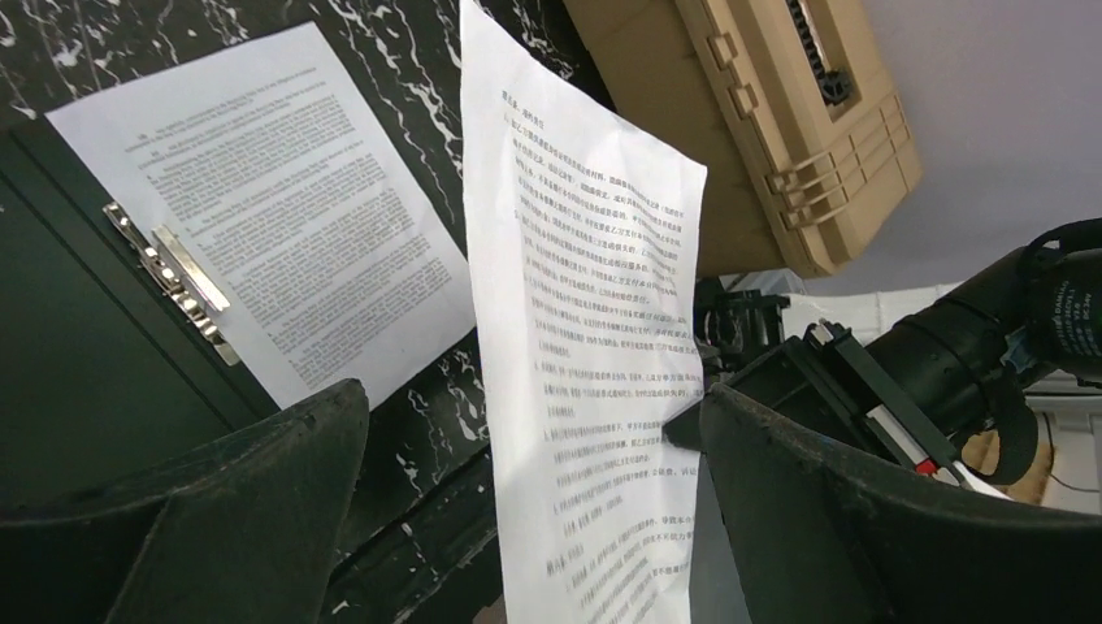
Operator: Quick check: width of the sheet at (235, 146)?
Robot: 19.1cm.
Operator: The sheet at (235, 146) — how long is it?
Robot: 29.7cm.
